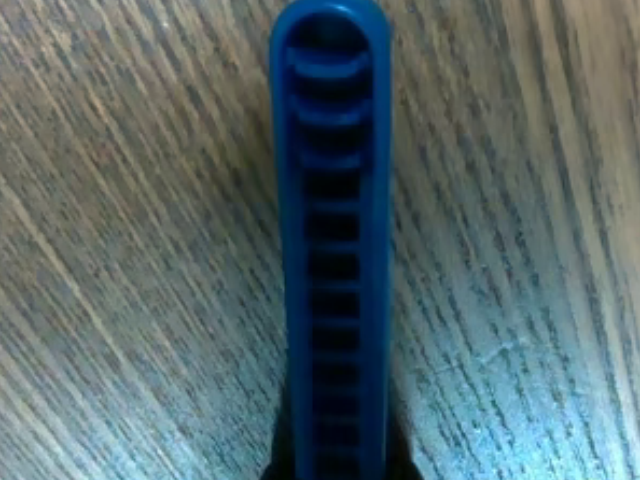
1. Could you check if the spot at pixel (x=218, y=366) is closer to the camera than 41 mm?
No
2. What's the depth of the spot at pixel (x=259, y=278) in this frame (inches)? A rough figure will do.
3
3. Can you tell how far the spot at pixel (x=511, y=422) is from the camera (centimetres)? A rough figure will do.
9
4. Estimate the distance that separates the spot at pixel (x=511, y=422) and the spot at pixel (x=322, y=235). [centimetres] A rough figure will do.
4
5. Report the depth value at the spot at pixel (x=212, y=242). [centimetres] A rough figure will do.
8
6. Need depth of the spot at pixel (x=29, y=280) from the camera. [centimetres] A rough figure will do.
9
